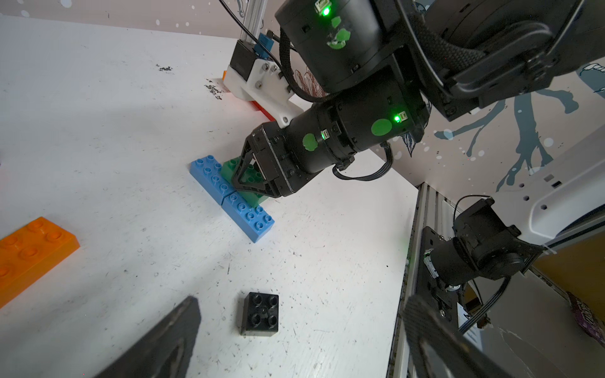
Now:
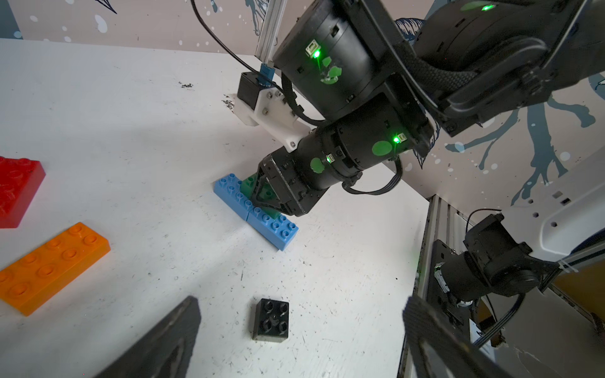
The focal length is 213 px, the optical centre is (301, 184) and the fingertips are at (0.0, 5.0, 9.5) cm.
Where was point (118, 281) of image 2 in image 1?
[89, 280]
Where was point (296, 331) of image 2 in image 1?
[287, 324]
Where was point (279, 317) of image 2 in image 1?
[269, 311]
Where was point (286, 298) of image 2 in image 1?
[276, 290]
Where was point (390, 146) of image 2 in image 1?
[390, 125]
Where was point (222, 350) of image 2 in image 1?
[208, 348]
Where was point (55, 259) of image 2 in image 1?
[11, 258]
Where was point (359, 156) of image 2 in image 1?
[357, 134]
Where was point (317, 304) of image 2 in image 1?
[308, 295]
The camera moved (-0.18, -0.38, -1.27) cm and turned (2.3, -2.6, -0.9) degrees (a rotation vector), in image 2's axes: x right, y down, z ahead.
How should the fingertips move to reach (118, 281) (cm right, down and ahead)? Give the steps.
In image 1: (89, 280)
Lens distortion: small, but non-square pixels can throw off triangulation
Depth ≈ 19.8 cm
Right of the camera ≈ -17.1 cm
Down from the camera ≈ 8.5 cm
Offset = (right, down, depth) − fingertips = (-17.1, 8.5, 19.8) − (0.0, 5.0, 9.5) = (-17.1, 3.5, 10.3) cm
Between the fingers? no
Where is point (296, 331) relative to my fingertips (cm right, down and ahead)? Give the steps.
In image 1: (287, 324)
Lens distortion: small
Corrected for the turn = (287, 324) rotated by (-2.3, 2.6, 0.9) degrees = (294, 336)
Parallax in y = 336 − 331 = 5 px, too small to triangulate
Depth ≈ 23.6 cm
Right of the camera ≈ -0.5 cm
Down from the camera ≈ 15.3 cm
Offset = (right, down, depth) − fingertips = (-0.5, 15.3, 23.6) − (0.0, 5.0, 9.5) = (-0.5, 10.3, 14.1) cm
Between the fingers? no
